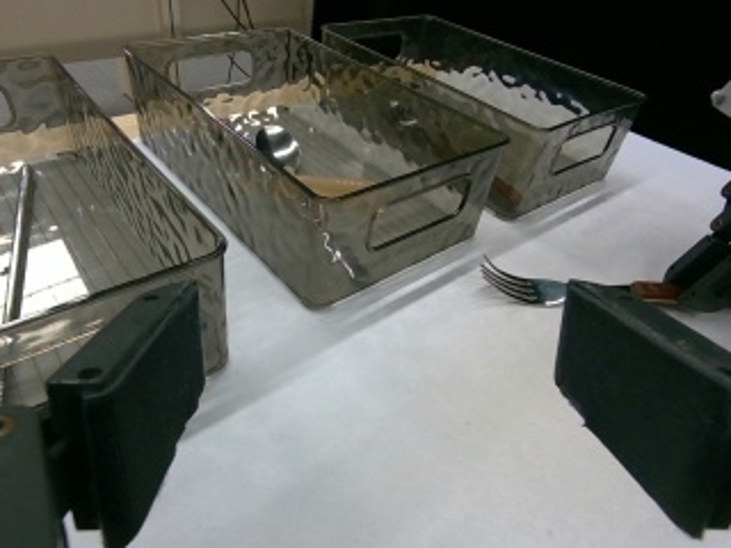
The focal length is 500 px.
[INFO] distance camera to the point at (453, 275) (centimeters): 33.0
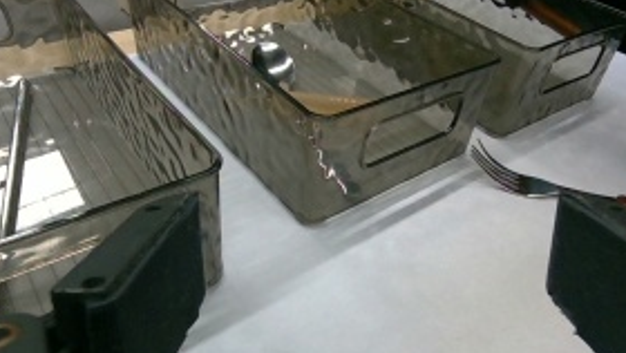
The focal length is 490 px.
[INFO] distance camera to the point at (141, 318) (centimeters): 7.4
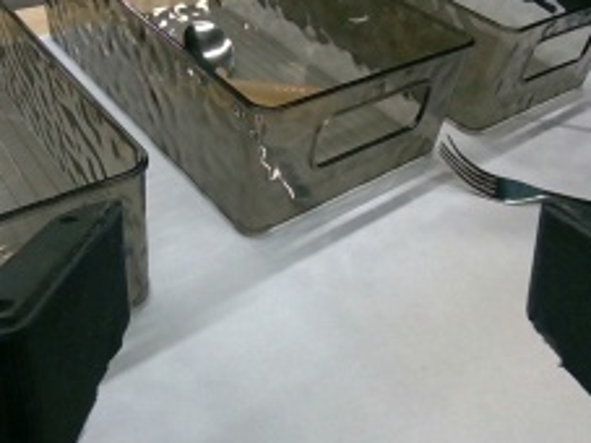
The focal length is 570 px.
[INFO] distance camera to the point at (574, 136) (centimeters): 39.5
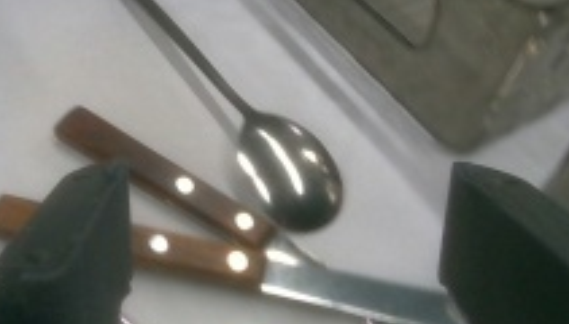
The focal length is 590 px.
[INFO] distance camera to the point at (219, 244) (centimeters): 20.0
